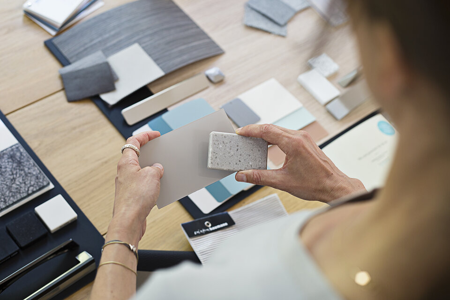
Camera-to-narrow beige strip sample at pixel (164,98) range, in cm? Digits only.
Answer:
96.7
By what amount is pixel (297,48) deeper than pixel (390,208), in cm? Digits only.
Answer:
60.1
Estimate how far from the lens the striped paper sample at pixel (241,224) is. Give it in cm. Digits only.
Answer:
85.0
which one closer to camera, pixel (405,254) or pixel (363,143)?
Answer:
pixel (405,254)
